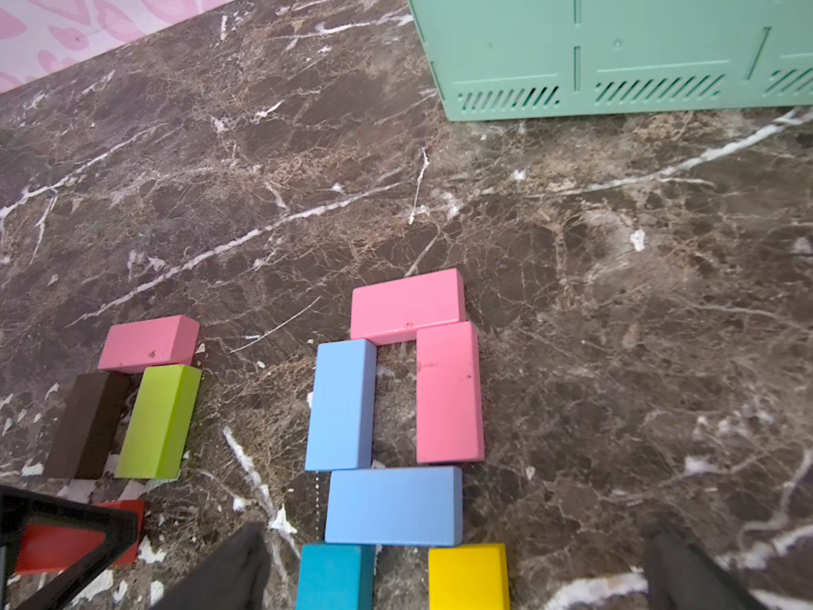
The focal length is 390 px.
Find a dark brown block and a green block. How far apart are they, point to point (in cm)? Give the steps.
Dark brown block: pixel (88, 423), depth ≈ 24.0 cm
Green block: pixel (150, 450), depth ≈ 22.1 cm
Difference in the image plane ≈ 5.4 cm
Depth difference = 24.0 − 22.1 = 1.9 cm
Total distance = √(difference in the image plane² + depth difference²) = √(5.4² + 1.9²) = 5.7 cm
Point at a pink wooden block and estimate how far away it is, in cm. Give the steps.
Position in the image: (150, 343)
Opposite edges: (102, 352), (197, 338)
Size in pixels = √((197 − 102)² + (352 − 338)²) = 96 px
Real size ≈ 6.6 cm
Distance = focal length × real size ÷ size in pixels = 390 × 6.6 ÷ 96 = 26.8 cm
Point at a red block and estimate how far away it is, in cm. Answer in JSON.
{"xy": [53, 545], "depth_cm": 20.4}
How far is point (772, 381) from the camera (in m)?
0.163
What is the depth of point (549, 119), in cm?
24.2
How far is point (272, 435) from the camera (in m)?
0.220
